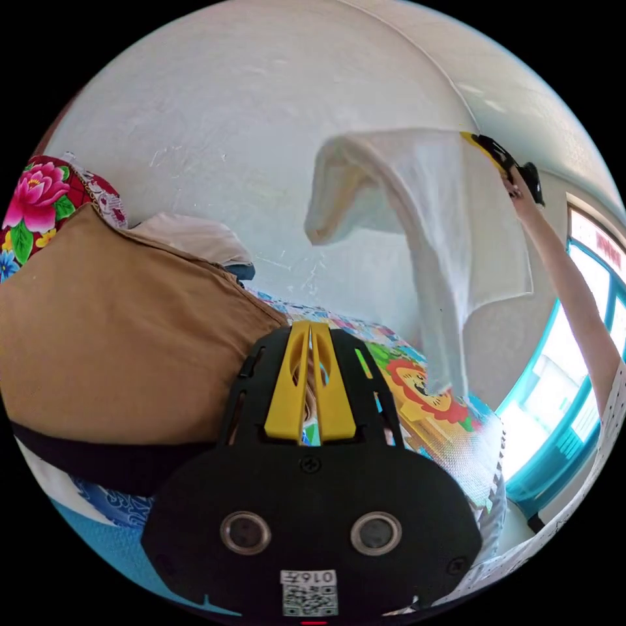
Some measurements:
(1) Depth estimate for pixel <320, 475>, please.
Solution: 4.3 cm
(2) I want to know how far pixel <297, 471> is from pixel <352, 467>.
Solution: 1.7 cm
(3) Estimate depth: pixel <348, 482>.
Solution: 4.0 cm
